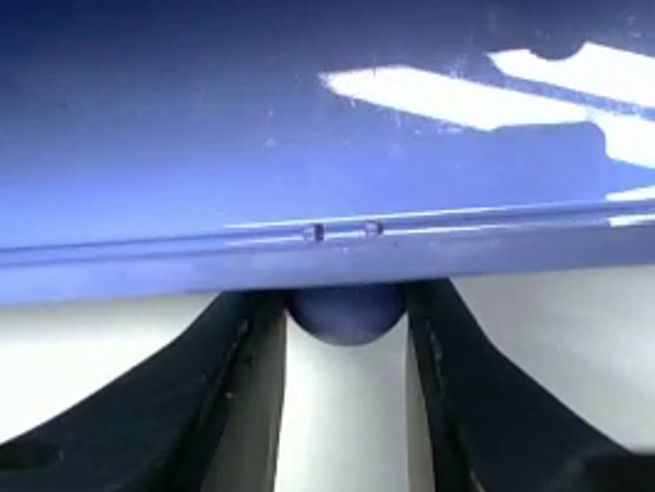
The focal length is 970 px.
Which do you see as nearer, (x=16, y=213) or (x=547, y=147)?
(x=547, y=147)

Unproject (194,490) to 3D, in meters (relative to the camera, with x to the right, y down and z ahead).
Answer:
(-0.010, 0.018, 0.074)

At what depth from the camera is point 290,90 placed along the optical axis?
0.183 meters

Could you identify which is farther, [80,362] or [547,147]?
[80,362]

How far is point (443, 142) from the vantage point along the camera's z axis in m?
0.178

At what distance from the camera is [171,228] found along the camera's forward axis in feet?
0.621

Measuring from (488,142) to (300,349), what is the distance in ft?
0.178

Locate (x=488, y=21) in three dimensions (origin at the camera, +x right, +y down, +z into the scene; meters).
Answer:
(0.030, -0.041, 0.174)

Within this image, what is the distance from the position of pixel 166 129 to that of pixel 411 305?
0.082 meters

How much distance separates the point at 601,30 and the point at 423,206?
0.046 metres

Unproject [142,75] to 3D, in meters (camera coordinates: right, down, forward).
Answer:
(-0.036, -0.033, 0.188)

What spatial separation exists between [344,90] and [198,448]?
11.1 centimetres

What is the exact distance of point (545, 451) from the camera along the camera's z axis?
7.7cm

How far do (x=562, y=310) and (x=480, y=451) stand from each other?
108 mm

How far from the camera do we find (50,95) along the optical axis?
0.192m

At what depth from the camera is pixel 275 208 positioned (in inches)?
7.29

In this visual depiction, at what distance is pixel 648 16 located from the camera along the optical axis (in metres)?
0.168

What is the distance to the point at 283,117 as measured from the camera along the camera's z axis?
18.3 centimetres

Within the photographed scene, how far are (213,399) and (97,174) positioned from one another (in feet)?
0.357

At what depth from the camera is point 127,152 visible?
19.0 cm
